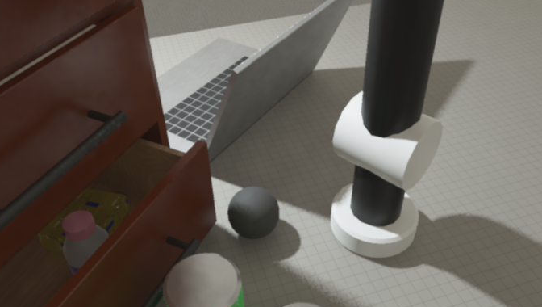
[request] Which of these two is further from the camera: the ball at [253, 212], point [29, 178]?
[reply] ball at [253, 212]
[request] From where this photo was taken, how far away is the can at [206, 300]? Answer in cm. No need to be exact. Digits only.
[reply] 45
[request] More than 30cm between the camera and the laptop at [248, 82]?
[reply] yes
